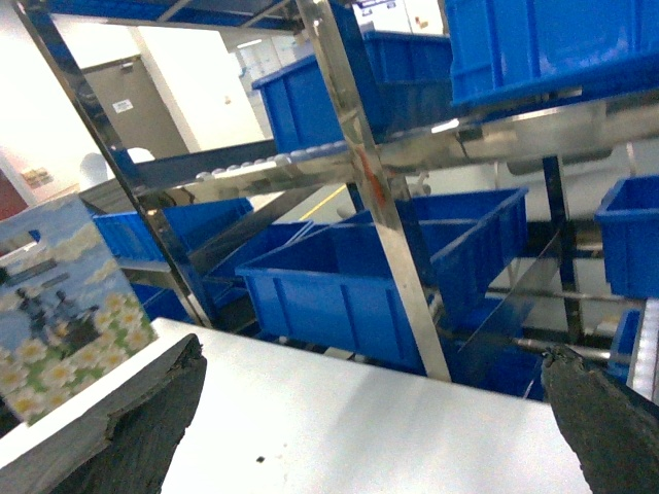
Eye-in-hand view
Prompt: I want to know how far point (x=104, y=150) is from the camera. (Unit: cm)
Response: About 82.7 centimetres from the camera.

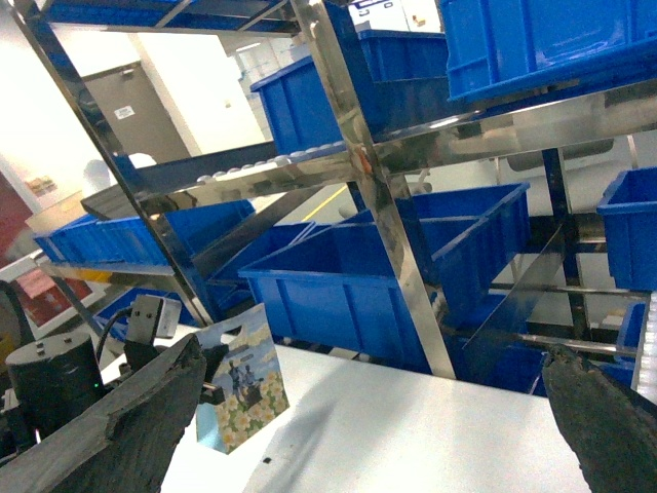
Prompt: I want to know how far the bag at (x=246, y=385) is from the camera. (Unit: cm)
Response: About 50.7 centimetres from the camera.

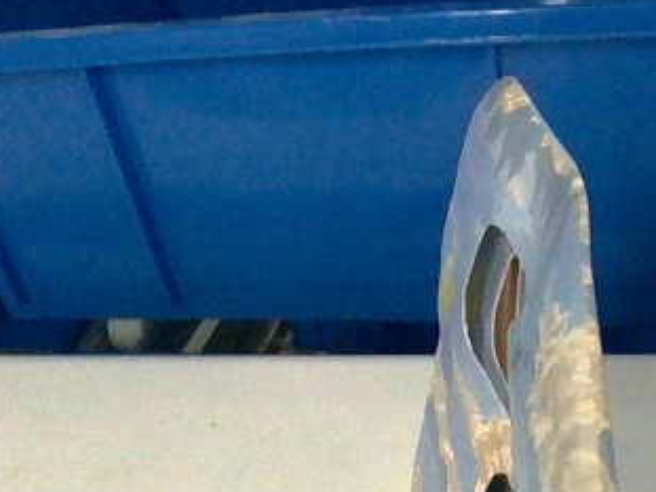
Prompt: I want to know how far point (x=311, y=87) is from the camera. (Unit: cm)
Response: About 38.4 centimetres from the camera.

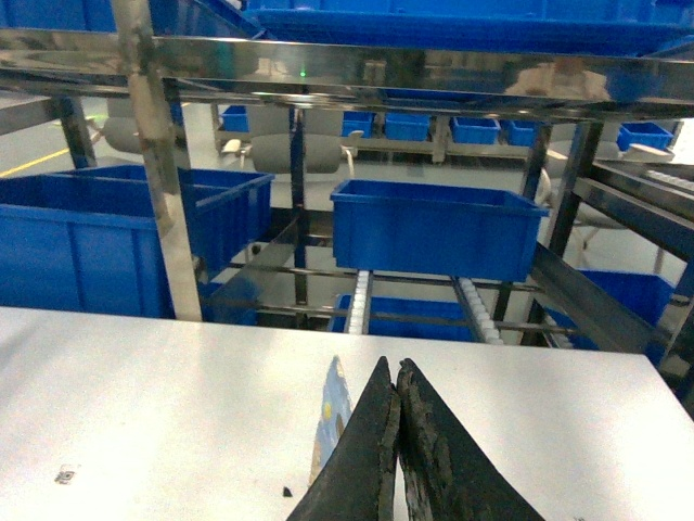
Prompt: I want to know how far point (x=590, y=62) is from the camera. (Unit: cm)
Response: About 39.8 centimetres from the camera.

